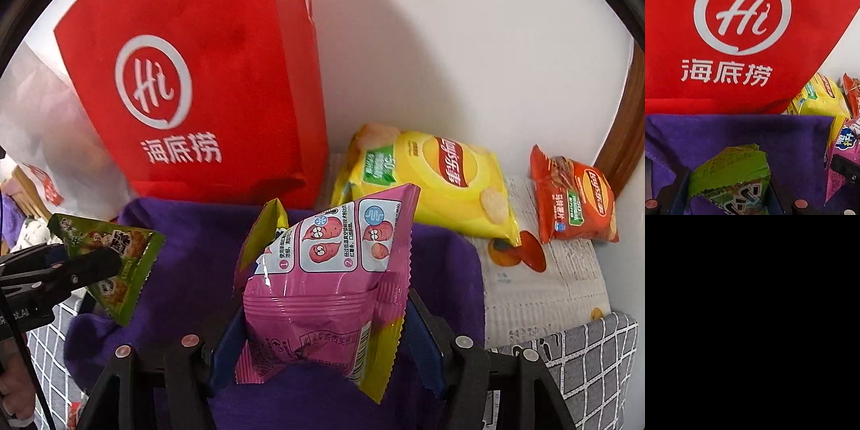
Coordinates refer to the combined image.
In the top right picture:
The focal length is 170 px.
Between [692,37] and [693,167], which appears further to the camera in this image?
[693,167]

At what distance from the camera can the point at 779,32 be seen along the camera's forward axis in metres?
0.150

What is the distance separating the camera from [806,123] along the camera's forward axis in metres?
0.262

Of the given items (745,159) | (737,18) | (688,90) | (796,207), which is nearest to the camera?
(796,207)

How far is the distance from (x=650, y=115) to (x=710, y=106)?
0.232 ft

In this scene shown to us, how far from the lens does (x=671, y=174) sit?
153mm

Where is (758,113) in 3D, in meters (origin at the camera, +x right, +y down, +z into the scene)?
(0.008, 0.008, 0.235)

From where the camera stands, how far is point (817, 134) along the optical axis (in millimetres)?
278

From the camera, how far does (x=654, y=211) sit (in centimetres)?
5.6

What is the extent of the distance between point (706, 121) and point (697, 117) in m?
0.011

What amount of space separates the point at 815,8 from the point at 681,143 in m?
0.204

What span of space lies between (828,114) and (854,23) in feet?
0.833

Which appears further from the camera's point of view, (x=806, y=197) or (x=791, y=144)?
(x=791, y=144)

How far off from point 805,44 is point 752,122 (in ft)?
0.380

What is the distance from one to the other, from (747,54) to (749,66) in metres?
0.015

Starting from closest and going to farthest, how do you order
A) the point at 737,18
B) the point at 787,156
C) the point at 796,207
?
the point at 796,207 → the point at 737,18 → the point at 787,156

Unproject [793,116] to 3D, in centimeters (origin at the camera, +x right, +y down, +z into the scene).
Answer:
(6.0, 1.3, 24.7)

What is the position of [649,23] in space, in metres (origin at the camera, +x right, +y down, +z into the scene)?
(-0.075, -0.068, 0.104)

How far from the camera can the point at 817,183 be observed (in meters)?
0.224

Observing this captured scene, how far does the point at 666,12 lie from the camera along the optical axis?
103mm

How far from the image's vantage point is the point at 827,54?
18.6cm

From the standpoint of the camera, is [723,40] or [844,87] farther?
[844,87]

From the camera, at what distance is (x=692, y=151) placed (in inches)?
7.38
